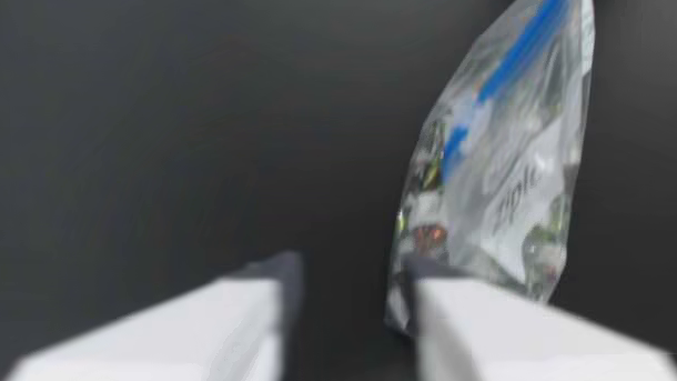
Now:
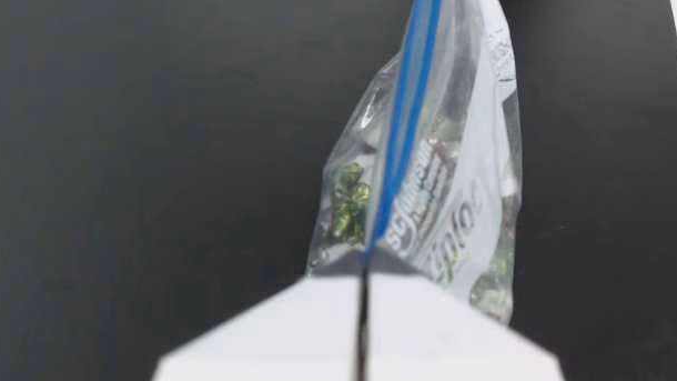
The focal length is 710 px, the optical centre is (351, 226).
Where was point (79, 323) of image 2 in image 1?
[191, 239]
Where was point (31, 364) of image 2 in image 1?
[151, 268]
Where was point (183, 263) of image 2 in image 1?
[281, 199]
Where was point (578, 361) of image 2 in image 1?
[617, 316]
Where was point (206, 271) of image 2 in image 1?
[301, 207]
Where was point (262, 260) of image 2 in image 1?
[349, 203]
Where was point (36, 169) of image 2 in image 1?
[159, 107]
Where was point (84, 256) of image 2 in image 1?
[198, 183]
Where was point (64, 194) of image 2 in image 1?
[182, 131]
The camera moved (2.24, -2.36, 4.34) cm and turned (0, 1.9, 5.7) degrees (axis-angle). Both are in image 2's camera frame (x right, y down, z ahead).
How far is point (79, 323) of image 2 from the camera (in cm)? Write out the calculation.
In image 1: (191, 239)
Lens distortion: small
With the camera's turn undone = (191, 239) rotated by (0, -1.9, -5.7) degrees = (168, 256)
Disparity in x = 168 − 79 = 89 px
Pixels from centre = 168 − 351 = -183 px
Depth = (focal length × move right − pixels from centre × move ahead) ÷ disparity = (710 × 2.24 − (-183) × 4.34) ÷ 89 = (1590.4 − (-794.22)) ÷ 89 = 2384.62 ÷ 89 = 26.8 cm
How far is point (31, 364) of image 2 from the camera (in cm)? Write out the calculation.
In image 1: (151, 268)
Lens distortion: small
With the camera's turn undone = (151, 268) rotated by (0, -1.9, -5.7) degrees = (131, 289)
Disparity in x = 131 − 31 = 100 px
Pixels from centre = 131 − 351 = -220 px
Depth = (focal length × move right − pixels from centre × move ahead) ÷ disparity = (710 × 2.24 − (-220) × 4.34) ÷ 100 = (1590.4 − (-954.8)) ÷ 100 = 2545.2 ÷ 100 = 25.5 cm
